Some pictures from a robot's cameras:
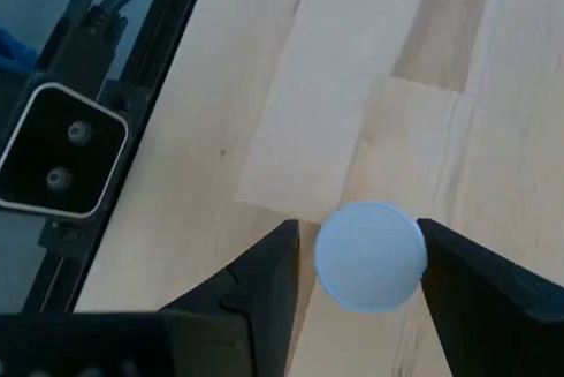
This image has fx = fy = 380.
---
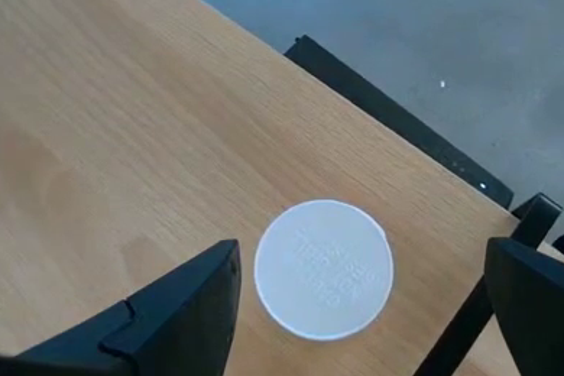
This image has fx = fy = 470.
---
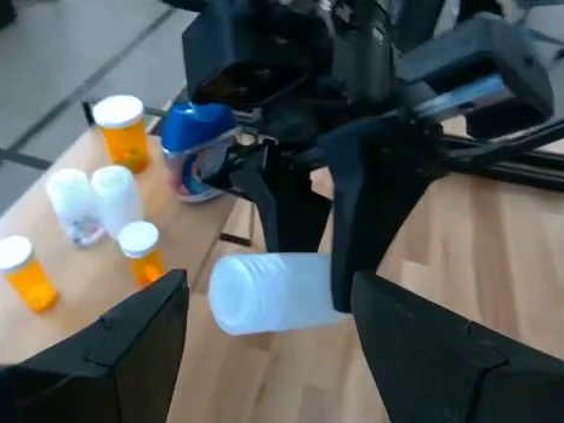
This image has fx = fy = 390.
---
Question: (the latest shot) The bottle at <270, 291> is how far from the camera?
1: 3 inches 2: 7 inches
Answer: 2

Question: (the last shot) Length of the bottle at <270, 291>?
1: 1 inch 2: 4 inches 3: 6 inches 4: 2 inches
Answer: 4

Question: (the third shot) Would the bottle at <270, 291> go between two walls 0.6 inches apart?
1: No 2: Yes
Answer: 1

